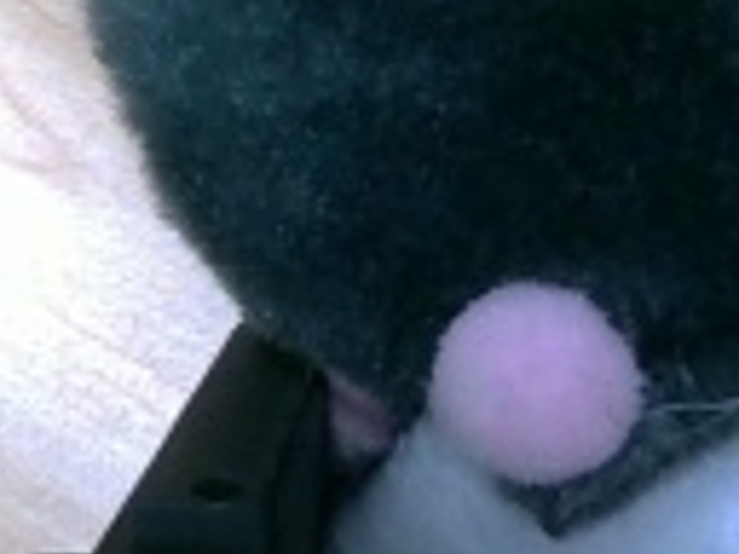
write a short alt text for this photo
a blurry close-up of a dark fuzzy plush with a round pink bobble, next to a black gripper part.
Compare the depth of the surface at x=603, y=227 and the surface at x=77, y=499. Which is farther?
surface at x=77, y=499
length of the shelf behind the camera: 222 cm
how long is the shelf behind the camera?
222 cm
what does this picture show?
it shows a dark, fuzzy plush object with a round pale pink ball on it, seen up close on a light wooden surface.
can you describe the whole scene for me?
a dark, soft plush thing fills most of the view, with a fuzzy pink ball and some pale fabric near the bottom. a black piece with a small hole, probably part of the gripper, sits at the lower left. the surface behind is light wood, brightly lit on the left.
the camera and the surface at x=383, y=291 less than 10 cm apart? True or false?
True.
